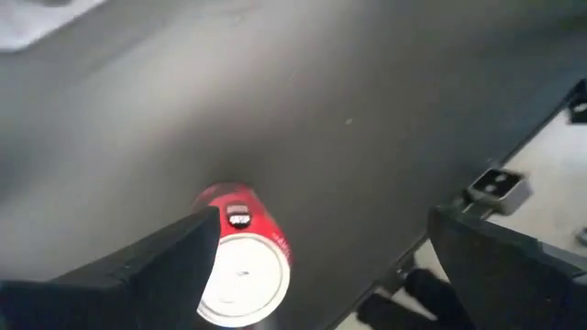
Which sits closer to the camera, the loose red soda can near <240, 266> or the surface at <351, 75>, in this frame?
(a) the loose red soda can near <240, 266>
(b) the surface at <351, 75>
(a)
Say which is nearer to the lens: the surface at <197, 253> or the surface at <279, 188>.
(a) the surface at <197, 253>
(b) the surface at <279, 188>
(a)
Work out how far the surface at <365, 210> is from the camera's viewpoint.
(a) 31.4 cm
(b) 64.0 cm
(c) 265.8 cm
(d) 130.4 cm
(a)
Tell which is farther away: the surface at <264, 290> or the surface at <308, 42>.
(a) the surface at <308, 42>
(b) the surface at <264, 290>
(a)
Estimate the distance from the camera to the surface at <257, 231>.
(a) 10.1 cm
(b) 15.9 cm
(b)
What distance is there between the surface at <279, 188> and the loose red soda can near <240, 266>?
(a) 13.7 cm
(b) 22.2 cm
(a)
